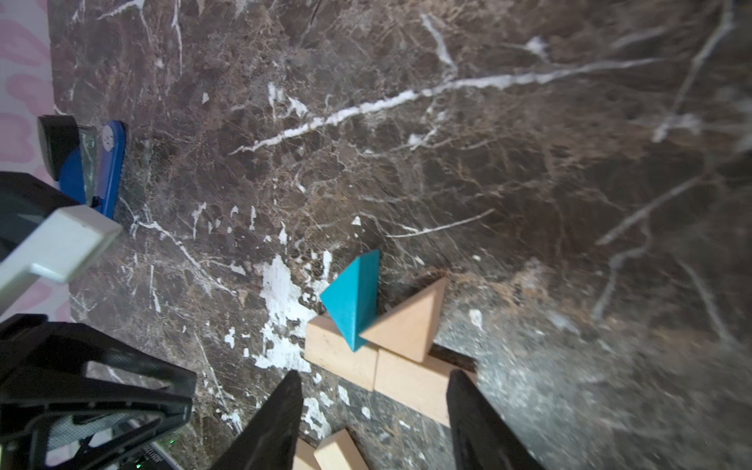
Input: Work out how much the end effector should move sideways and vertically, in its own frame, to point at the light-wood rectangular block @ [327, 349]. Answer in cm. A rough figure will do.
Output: 3 to the left, 7 down
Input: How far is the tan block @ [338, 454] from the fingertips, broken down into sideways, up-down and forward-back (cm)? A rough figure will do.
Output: 3 to the left, 13 down, 4 forward
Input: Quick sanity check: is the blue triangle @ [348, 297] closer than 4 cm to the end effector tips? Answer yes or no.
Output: no
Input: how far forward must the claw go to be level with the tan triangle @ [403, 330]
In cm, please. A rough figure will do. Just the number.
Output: 5
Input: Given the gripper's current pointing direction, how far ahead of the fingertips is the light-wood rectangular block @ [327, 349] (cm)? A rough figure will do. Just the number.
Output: 7
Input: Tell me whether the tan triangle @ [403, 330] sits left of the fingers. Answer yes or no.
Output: no
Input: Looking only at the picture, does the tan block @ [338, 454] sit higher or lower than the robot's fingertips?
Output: lower
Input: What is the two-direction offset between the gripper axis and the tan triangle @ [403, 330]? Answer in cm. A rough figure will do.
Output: 2 to the right, 2 down
